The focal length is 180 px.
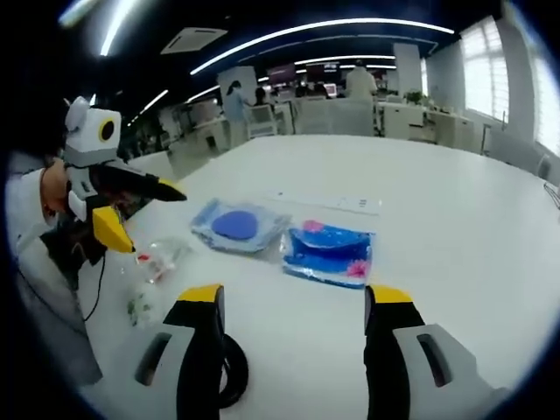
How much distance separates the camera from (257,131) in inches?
110.76

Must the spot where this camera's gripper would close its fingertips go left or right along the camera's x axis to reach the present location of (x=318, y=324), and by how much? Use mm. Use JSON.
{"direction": "right", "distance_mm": 23}

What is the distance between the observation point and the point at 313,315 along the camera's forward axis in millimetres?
200

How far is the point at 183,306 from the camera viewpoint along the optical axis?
6.9cm

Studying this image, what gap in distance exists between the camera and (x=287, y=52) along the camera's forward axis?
12.260ft

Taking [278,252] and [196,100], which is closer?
[278,252]

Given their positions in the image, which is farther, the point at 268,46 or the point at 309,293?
the point at 268,46

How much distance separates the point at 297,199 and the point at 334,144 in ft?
1.415

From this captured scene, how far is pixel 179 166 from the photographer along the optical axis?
3706mm

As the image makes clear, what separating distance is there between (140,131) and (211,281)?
17.373ft

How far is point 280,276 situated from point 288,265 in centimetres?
2.1

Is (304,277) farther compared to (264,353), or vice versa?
(304,277)

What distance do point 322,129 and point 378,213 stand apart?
0.874 meters

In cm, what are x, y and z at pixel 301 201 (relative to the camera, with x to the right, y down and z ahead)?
(2.7, -0.7, 41.6)

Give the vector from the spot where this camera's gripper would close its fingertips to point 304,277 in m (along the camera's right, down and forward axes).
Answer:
(0.011, 0.049, 0.123)

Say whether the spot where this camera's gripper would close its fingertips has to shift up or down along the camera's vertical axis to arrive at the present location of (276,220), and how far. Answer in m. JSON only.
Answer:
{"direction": "up", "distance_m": 0.027}

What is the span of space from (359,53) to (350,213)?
222.75 inches

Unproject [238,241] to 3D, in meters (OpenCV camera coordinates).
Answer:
(-0.093, 0.068, 0.325)

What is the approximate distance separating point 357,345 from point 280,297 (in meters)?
0.121

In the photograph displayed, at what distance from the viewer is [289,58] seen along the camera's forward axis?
3.821 metres

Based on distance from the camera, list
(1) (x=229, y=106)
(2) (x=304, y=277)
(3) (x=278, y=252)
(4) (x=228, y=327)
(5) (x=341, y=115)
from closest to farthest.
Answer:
(4) (x=228, y=327) → (2) (x=304, y=277) → (3) (x=278, y=252) → (5) (x=341, y=115) → (1) (x=229, y=106)

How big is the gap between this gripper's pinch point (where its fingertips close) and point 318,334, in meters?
0.111

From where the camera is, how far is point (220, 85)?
4.015m

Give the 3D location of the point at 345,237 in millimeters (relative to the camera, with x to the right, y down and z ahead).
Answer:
(91, 53, 289)

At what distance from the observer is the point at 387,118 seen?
7.616 ft

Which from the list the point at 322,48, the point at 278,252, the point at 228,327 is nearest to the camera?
the point at 228,327

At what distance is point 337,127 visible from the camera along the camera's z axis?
102.9 cm
